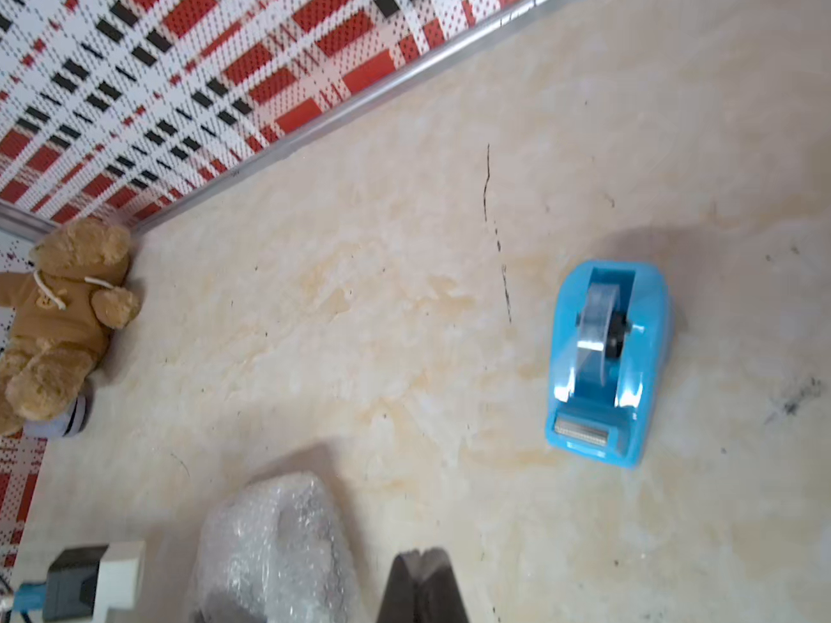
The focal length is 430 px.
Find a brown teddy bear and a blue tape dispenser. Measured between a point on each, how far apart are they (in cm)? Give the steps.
Brown teddy bear: pixel (69, 302), depth ≈ 59.6 cm
Blue tape dispenser: pixel (614, 302), depth ≈ 21.8 cm
Difference across the image ≈ 58.1 cm
Depth difference = 59.6 - 21.8 = 37.8 cm
Straight-line distance = sqrt(difference across the image^2 + depth difference^2) = sqrt(58.1^2 + 37.8^2) = 69.3 cm
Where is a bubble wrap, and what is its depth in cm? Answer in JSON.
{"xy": [274, 573], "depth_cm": 29.3}
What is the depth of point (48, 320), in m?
0.589
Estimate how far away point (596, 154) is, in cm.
29.5
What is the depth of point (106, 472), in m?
0.547
